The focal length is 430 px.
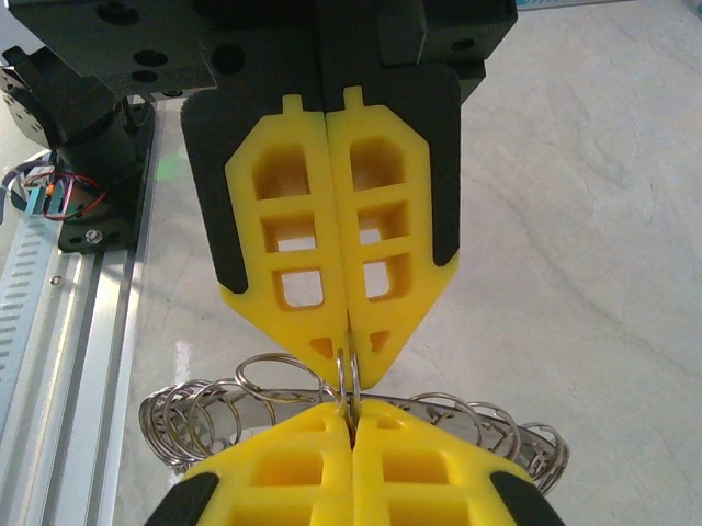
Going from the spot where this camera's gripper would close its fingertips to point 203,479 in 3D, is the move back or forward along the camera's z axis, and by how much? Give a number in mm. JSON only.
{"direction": "back", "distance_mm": 31}

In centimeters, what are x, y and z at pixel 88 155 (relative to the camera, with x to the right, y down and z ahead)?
(-23.3, -9.9, 38.6)

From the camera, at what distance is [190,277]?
380 mm

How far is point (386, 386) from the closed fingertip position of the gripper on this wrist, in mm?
242

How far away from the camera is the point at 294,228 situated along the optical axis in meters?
0.092

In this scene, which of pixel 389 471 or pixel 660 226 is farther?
pixel 660 226

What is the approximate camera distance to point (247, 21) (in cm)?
8.0

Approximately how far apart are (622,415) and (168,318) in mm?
359

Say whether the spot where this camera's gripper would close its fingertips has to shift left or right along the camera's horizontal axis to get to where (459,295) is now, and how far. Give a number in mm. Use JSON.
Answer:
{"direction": "right", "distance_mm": 94}

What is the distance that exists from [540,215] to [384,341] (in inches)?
14.25

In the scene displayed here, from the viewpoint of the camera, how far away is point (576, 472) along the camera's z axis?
0.959 ft

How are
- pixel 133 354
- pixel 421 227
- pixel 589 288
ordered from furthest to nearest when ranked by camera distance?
pixel 589 288, pixel 133 354, pixel 421 227

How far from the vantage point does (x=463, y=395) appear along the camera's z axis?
12.66 inches

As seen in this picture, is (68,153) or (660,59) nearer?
(68,153)

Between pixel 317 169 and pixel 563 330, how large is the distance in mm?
327

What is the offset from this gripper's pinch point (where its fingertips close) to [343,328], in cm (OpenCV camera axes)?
(-0.2, -2.1, 0.2)

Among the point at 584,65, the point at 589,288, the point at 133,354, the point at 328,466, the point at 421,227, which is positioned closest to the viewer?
the point at 328,466

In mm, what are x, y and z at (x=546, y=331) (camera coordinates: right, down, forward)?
(162, 54, 347)

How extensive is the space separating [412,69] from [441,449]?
0.226 ft

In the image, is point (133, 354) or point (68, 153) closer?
point (133, 354)

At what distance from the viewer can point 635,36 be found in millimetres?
557

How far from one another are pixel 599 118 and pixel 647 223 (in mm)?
145

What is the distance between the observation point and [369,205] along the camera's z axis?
0.088m

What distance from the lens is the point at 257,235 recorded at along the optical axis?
8.8 cm

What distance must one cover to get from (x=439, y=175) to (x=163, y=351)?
1.040ft

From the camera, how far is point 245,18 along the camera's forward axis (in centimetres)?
8.0

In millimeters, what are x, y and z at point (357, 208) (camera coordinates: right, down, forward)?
(2, -11, 88)
